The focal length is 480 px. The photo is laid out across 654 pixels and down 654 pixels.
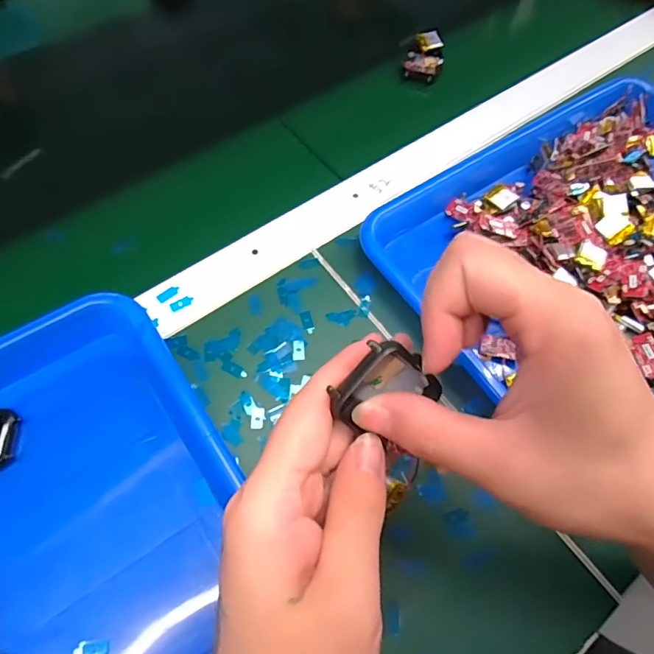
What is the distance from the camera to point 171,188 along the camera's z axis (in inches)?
43.02

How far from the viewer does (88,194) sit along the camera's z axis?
3.303 feet

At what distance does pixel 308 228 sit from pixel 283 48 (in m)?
0.983

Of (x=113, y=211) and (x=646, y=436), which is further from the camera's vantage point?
(x=113, y=211)

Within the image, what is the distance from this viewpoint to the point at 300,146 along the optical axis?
1.230 meters

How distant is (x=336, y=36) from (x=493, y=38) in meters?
0.383

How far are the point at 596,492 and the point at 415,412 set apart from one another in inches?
2.50

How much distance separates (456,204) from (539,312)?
0.251m

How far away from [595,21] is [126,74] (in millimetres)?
974

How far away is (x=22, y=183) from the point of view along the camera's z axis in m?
0.916

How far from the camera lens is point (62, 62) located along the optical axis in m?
0.888

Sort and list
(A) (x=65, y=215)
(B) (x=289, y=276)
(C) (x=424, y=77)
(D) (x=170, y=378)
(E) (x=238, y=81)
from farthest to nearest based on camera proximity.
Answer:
1. (E) (x=238, y=81)
2. (A) (x=65, y=215)
3. (C) (x=424, y=77)
4. (B) (x=289, y=276)
5. (D) (x=170, y=378)

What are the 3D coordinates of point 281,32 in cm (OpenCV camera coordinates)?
(-10.7, -69.4, 113.5)

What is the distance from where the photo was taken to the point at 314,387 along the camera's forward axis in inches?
7.08

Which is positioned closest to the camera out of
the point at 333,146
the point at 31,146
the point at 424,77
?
the point at 424,77

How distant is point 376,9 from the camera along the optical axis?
3.942ft

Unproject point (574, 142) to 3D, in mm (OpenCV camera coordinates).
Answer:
(194, -145, 379)

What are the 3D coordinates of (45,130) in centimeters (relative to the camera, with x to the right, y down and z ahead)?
(-53.0, -36.9, 90.7)

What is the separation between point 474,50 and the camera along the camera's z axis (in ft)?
3.976

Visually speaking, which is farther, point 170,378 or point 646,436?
point 170,378

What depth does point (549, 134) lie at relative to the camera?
0.430 meters

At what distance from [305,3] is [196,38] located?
295mm

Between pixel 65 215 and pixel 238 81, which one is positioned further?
pixel 238 81
